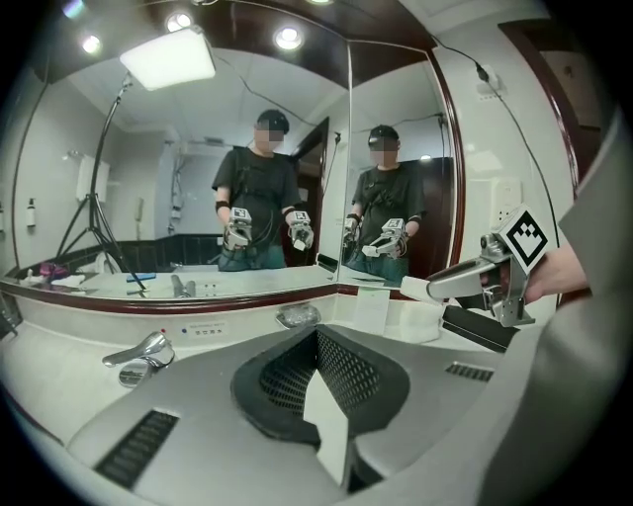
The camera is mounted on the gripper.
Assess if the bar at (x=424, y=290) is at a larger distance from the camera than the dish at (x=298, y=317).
no
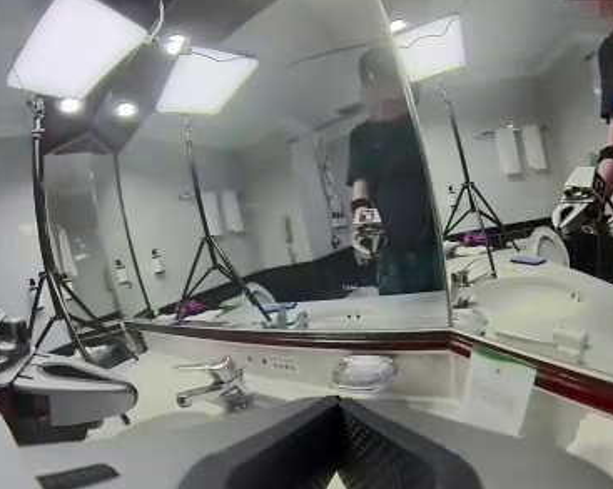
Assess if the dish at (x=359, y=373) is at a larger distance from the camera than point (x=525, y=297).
no
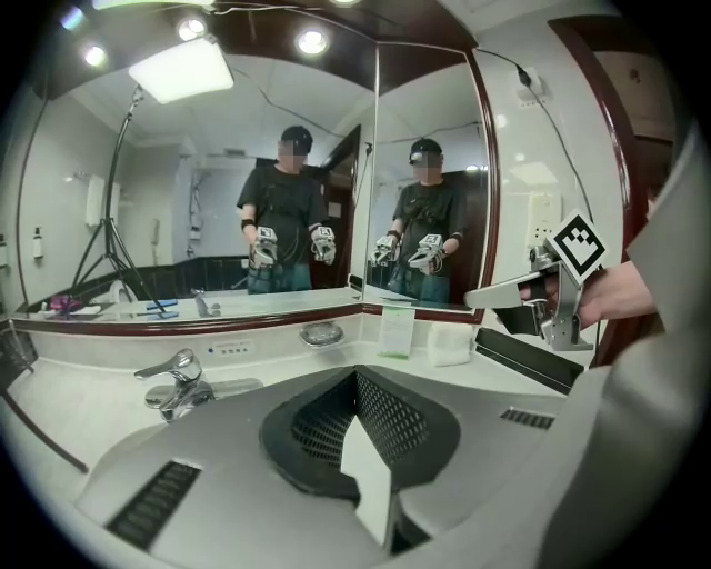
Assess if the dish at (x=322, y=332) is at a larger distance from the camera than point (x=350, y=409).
yes
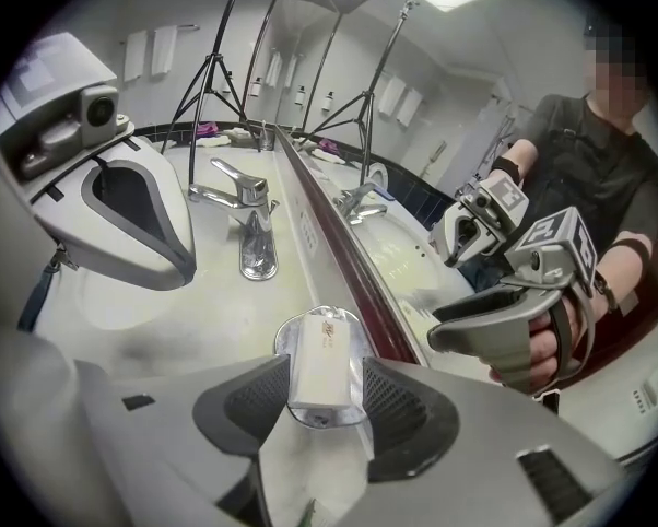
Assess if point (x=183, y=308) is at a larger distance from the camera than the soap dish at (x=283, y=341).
yes
